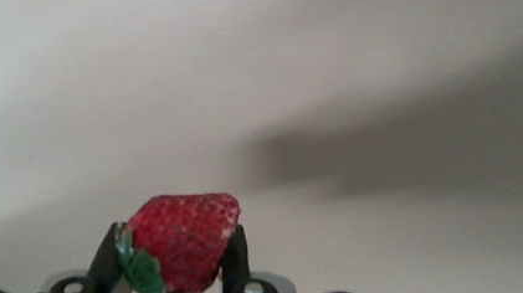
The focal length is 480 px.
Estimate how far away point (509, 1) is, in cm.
16.2
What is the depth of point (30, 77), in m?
0.23
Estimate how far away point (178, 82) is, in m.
0.21
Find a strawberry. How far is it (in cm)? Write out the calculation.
Location: (173, 242)
Edge pixels: (118, 251), (224, 251)
Span in pixels = 224 - 118 = 106 px
Real span ≈ 3.0 cm
Depth = focal length × real span / span in pixels = 480 × 3.0 / 106 = 13.6 cm
